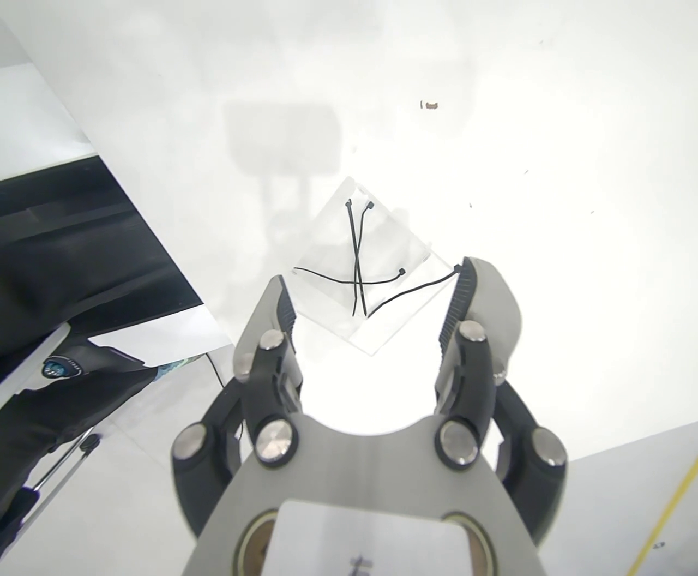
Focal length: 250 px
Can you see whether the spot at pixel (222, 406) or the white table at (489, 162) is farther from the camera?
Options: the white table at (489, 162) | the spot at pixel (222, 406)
the white table at (489, 162)
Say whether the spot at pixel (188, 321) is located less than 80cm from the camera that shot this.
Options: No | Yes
Yes
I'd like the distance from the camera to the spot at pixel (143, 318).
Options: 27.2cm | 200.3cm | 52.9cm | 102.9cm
52.9cm
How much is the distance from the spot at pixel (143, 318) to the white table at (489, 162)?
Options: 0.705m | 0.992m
0.705m
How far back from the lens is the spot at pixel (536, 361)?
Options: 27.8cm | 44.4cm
27.8cm
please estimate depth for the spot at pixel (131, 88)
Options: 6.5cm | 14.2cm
14.2cm
